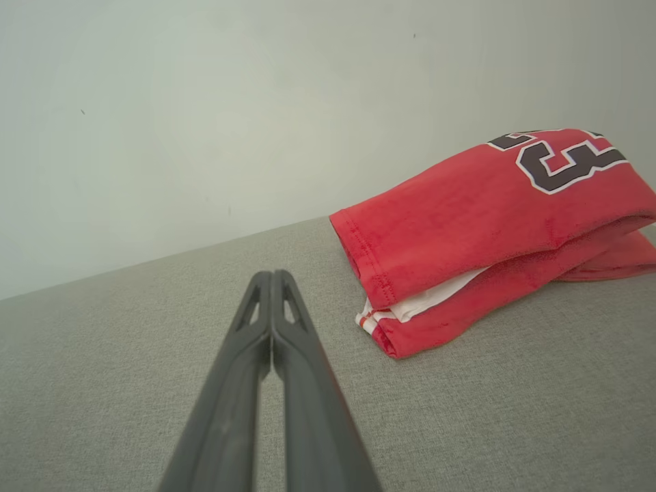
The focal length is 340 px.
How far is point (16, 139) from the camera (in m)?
0.610
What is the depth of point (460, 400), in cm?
20.0
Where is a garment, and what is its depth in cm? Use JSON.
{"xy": [490, 225], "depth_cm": 24.3}
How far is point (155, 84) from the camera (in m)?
0.564
